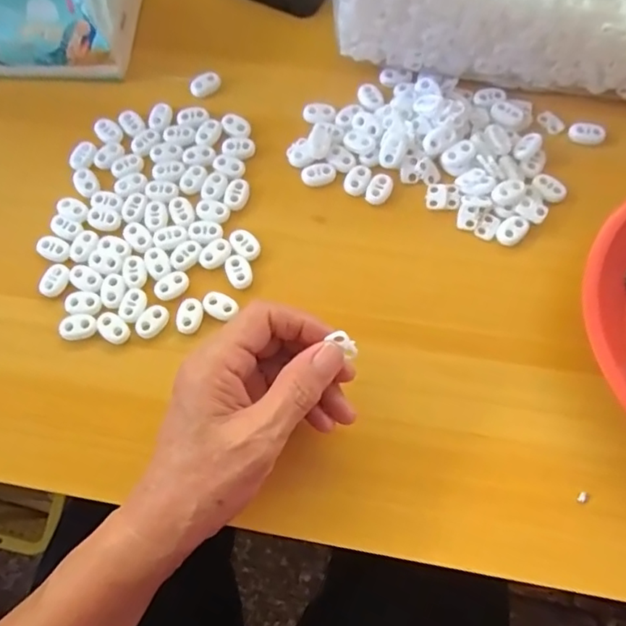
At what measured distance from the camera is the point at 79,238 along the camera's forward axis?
13.94 inches

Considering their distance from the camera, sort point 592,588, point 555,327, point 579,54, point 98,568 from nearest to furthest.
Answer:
point 98,568, point 592,588, point 555,327, point 579,54

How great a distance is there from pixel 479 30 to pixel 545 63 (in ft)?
0.164

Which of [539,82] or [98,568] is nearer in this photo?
[98,568]

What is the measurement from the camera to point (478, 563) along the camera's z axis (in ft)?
1.010

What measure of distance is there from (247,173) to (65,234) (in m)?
0.127

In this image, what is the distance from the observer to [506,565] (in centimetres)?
30.7

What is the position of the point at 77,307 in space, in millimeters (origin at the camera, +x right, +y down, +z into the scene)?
(-146, -3, 336)

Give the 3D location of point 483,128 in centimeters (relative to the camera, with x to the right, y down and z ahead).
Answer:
(11.1, -12.2, 39.9)

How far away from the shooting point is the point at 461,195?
1.259 feet

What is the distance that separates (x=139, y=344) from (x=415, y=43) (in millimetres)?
264

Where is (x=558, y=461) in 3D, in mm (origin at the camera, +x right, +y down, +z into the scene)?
(133, 82, 323)

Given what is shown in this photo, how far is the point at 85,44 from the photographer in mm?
378

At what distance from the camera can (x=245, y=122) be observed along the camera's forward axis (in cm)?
39.6

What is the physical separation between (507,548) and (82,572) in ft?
0.722

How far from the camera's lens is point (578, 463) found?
1.059 ft

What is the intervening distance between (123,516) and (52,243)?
0.612 ft

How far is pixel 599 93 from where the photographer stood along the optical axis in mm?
412

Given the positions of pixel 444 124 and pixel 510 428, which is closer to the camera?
pixel 510 428

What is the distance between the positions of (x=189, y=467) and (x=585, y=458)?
0.216 m

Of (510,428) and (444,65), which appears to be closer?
(510,428)

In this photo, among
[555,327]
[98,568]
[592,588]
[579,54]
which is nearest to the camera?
[98,568]

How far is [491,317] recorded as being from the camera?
1.159ft
